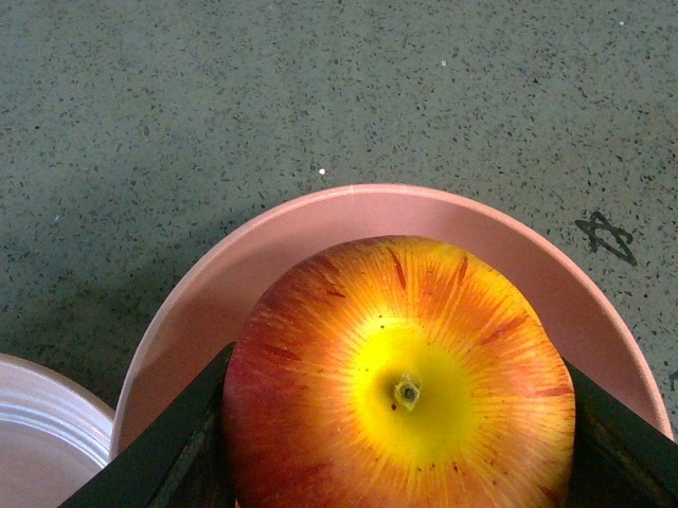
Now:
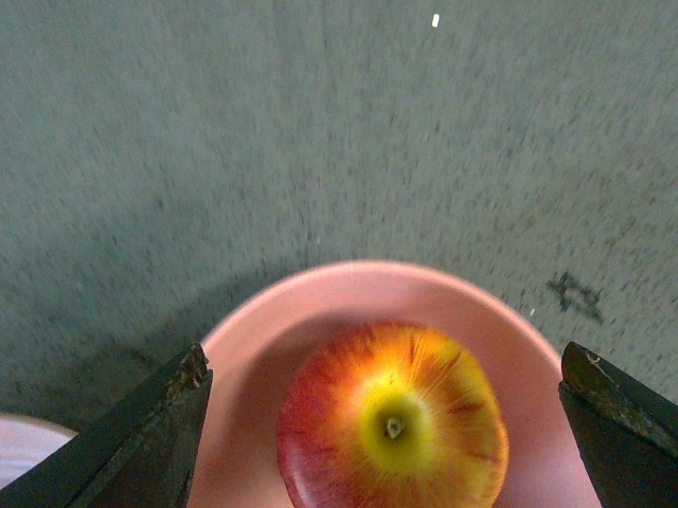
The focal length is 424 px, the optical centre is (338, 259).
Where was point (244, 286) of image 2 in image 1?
[239, 220]
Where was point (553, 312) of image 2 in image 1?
[581, 253]
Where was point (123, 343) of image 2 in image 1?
[106, 279]
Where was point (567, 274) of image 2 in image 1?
[597, 213]
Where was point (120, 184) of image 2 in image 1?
[103, 110]
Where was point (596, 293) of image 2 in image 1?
[630, 234]
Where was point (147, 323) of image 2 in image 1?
[133, 258]
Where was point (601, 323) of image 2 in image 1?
[634, 265]
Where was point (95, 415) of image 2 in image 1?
[76, 355]
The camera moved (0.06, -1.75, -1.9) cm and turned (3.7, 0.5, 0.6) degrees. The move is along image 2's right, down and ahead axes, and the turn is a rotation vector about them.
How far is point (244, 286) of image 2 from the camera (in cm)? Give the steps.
Match in image 1: (239, 220)
Lens distortion: small
Corrected for the turn = (239, 220) rotated by (-3.7, -0.5, -0.6) degrees = (235, 248)
Disparity in y = 248 − 286 = -38 px
Pixels from centre = 248 − 259 = -11 px
Depth = (focal length × move down − pixels from centre × move ahead) / disparity = (424 × (-1.75) − (-11) × (-1.9)) / (-38) = (-742 − 20.9) / (-38) = -762.9 / (-38) = 20.1 cm
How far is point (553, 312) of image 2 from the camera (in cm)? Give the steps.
Match in image 1: (581, 253)
Lens distortion: small
Corrected for the turn = (581, 253) rotated by (-3.7, -0.5, -0.6) degrees = (576, 278)
Disparity in y = 278 − 312 = -34 px
Pixels from centre = 278 − 259 = 19 px
Depth = (focal length × move down − pixels from centre × move ahead) / disparity = (424 × (-1.75) − 19 × (-1.9)) / (-34) = (-742 − (-36.1)) / (-34) = -705.9 / (-34) = 20.8 cm
